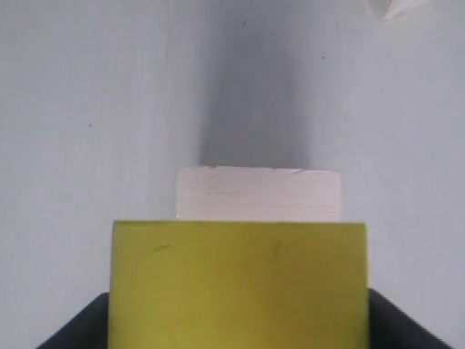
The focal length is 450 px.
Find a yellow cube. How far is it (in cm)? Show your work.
Location: (237, 326)
Edge pixels: (109, 327), (367, 327)
Apparent size = 367 - 109 = 258 px
True size ≈ 5.7 cm
Distance from the camera = focal length * true size / apparent size = 450 * 5.7 / 258 = 9.9 cm
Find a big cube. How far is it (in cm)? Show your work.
Location: (257, 194)
Edge pixels: (176, 193), (341, 194)
Apparent size = sqrt((341 - 176)^2 + (194 - 193)^2) = 165 px
True size ≈ 8.2 cm
Distance from the camera = focal length * true size / apparent size = 450 * 8.2 / 165 = 22.4 cm
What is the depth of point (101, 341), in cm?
9.8
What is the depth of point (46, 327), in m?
0.286
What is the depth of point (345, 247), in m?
0.102
